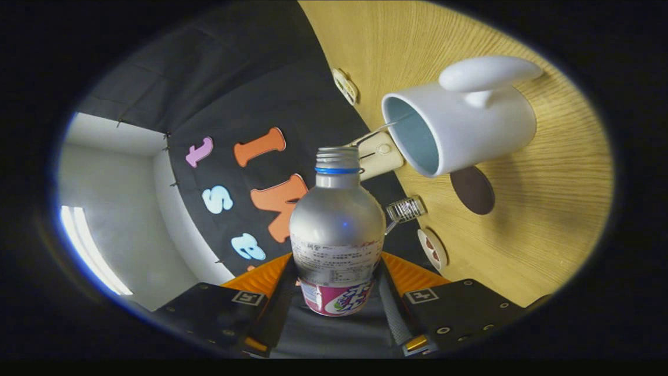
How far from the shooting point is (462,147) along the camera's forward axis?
3.76 inches

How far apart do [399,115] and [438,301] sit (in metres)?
0.154

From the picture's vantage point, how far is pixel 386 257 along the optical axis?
0.418ft

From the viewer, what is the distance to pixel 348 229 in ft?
0.325

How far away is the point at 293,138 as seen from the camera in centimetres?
86.2

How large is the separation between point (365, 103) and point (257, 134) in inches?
23.47

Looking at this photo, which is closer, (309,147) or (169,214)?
(309,147)

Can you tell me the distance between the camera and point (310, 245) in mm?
103

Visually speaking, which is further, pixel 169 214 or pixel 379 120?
pixel 169 214

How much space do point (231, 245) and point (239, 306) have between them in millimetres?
1103

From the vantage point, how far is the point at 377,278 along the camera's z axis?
0.123 meters

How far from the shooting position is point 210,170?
0.913 meters

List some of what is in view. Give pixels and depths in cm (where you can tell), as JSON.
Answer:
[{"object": "wooden table", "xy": [535, 215]}, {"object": "dark round coaster", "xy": [472, 190], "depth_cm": 21.5}, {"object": "white mug", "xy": [459, 124], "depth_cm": 9.0}, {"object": "bright light strip", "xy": [90, 250]}, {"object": "silver bottle", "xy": [336, 226], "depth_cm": 9.9}]

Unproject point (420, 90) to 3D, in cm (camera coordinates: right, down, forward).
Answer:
(5.8, -7.4, 10.3)

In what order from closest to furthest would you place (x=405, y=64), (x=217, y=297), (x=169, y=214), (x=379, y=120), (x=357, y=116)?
1. (x=217, y=297)
2. (x=405, y=64)
3. (x=379, y=120)
4. (x=357, y=116)
5. (x=169, y=214)

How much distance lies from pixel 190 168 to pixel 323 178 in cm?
119.3

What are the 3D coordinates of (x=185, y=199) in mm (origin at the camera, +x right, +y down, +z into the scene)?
(-944, 85, 955)

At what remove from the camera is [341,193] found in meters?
0.108
